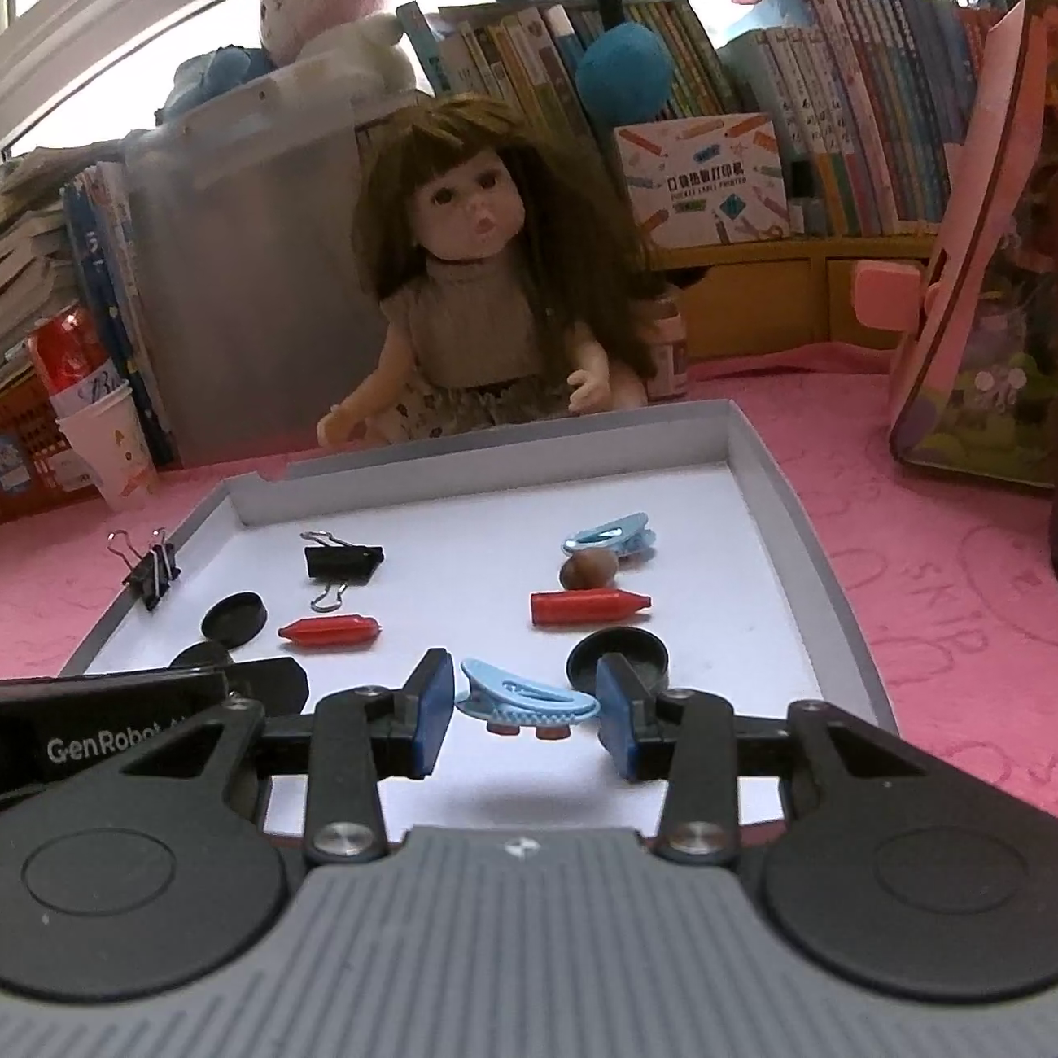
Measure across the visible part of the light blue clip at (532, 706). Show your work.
Physical span ~ 2.5 cm
Endpoints: (470, 687), (581, 722)
Span in pixels = sqrt((581 - 470)**2 + (722 - 687)**2) = 116 px
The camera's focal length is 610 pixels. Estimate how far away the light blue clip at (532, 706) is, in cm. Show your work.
Depth = focal length * physical span / span in pixels = 610 * 2.5 / 116 = 13.1 cm
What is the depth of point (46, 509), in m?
0.513
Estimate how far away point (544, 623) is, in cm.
23.2
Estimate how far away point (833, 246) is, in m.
0.370
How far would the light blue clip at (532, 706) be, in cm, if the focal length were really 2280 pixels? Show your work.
Depth = focal length * physical span / span in pixels = 2280 * 2.5 / 116 = 49.1 cm
